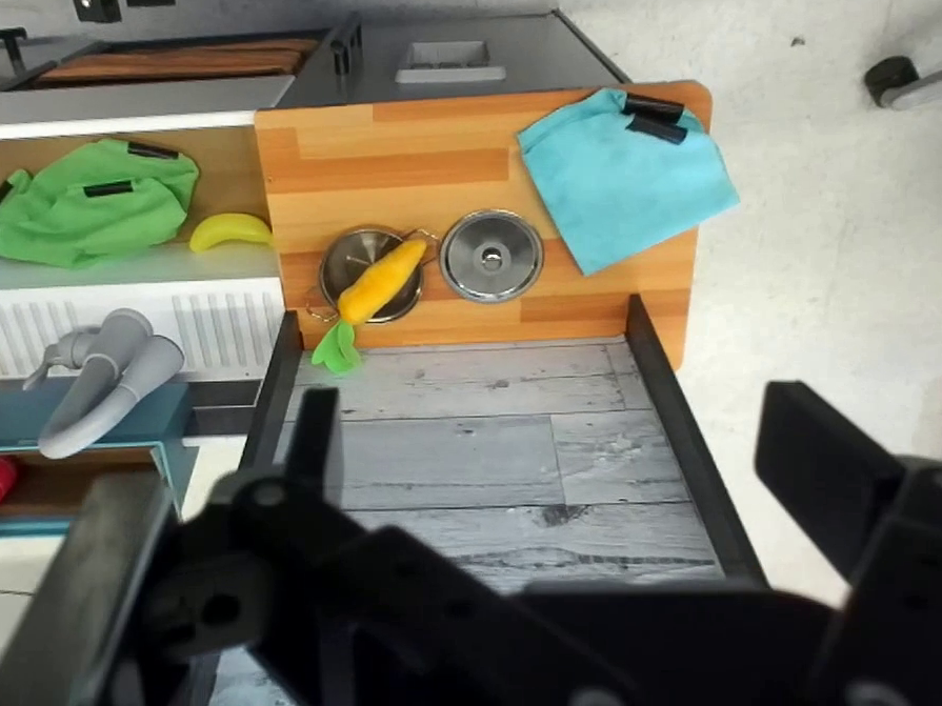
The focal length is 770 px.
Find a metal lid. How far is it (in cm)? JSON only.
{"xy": [490, 257], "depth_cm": 72.4}
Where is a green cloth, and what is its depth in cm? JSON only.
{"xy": [56, 225], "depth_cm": 82.1}
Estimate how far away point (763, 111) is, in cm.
116.5
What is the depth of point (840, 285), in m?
1.295
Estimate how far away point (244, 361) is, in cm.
80.8
